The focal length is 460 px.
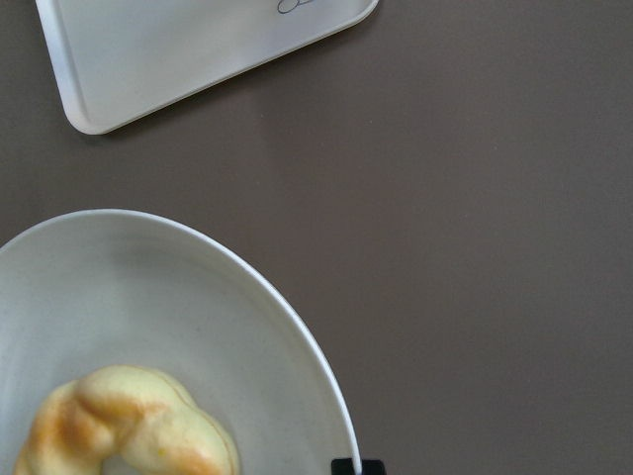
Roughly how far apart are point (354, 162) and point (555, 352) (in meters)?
0.203

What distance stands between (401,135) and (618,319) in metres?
0.201

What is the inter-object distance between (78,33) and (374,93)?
28.8 centimetres

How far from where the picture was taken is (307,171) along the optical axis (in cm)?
37.3

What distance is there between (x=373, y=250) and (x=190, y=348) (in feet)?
0.634

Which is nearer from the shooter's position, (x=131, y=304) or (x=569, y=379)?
(x=131, y=304)

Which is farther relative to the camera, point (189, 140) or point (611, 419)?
point (189, 140)

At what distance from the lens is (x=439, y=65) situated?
34.3 centimetres

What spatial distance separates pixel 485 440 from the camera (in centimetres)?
34.2

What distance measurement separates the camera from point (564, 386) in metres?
0.326

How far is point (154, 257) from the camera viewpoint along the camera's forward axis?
0.199m

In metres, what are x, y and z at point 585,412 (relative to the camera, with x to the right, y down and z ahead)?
(0.189, 0.125, 0.323)

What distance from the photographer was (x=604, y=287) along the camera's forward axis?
31.8 centimetres

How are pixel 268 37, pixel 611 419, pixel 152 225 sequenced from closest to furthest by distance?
pixel 152 225
pixel 611 419
pixel 268 37

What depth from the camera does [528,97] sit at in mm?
328

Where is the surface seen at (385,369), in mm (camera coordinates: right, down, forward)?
(53, 105, 360)

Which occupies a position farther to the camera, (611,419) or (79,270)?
(611,419)

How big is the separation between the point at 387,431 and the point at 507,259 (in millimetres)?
163

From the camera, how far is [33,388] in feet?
0.684

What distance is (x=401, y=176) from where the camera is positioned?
0.353m

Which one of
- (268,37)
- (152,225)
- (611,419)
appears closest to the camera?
(152,225)

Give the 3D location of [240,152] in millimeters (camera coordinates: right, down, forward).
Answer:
(-65, -70, 388)

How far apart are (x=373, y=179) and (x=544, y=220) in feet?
0.417
